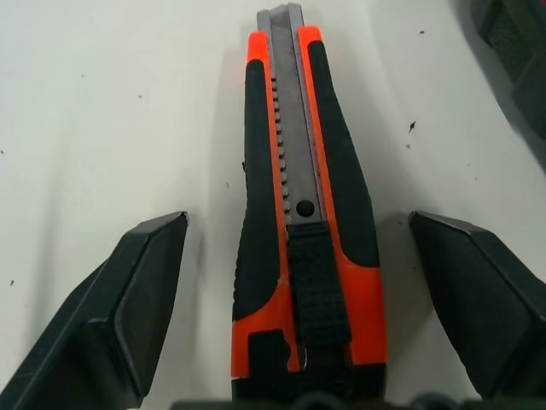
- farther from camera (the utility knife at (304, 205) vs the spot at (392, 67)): spot at (392, 67)
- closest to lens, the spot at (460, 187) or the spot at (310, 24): spot at (460, 187)
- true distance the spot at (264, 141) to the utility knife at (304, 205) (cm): 2.2
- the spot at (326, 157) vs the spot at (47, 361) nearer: spot at (47, 361)
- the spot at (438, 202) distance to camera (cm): 10.3
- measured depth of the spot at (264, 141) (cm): 9.5
